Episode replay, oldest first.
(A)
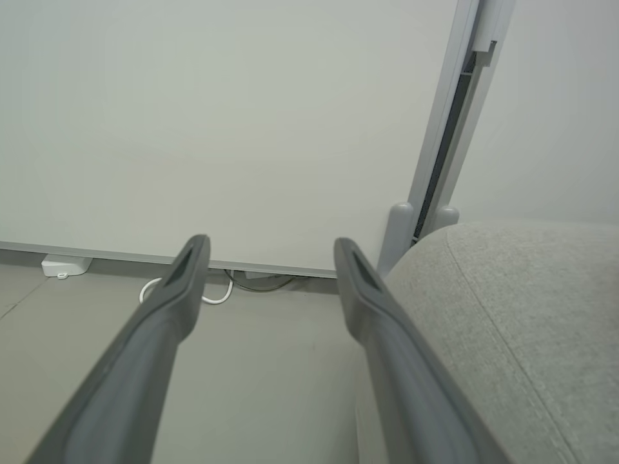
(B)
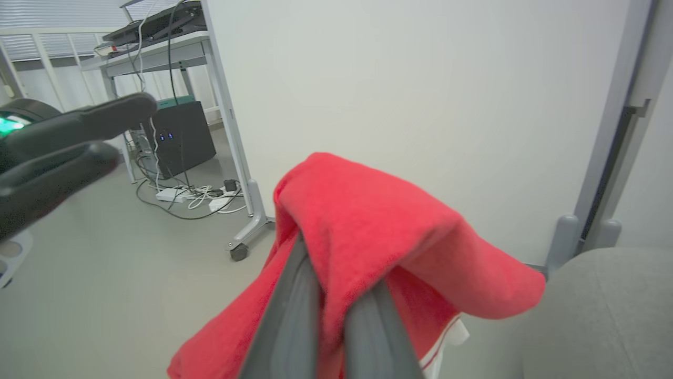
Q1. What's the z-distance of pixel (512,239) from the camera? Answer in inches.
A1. From the lens, pixel (512,239) is about 26.3 inches away.

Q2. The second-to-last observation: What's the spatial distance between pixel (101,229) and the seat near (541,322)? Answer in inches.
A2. A string stretched from pixel (101,229) to the seat near (541,322) would measure 28.0 inches.

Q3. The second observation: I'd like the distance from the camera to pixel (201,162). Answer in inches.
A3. Relative to the camera, pixel (201,162) sits at a depth of 87.3 inches.

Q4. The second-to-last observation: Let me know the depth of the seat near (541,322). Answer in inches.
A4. From where the picture was taken, the seat near (541,322) is about 7.5 inches away.

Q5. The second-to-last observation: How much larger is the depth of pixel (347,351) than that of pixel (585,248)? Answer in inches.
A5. The depth gap between pixel (585,248) and the farther pixel (347,351) is 13.8 inches.

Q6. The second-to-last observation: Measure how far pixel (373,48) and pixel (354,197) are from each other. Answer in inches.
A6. Pixel (354,197) lies at a distance from pixel (373,48) of about 9.5 inches.

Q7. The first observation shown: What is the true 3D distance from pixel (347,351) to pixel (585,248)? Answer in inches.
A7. From pixel (347,351) to pixel (585,248) it is 16.9 inches.

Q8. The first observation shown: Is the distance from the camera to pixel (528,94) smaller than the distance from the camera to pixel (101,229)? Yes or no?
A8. Yes

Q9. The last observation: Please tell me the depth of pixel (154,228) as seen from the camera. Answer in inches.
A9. Measured from the camera, pixel (154,228) is 49.1 inches away.

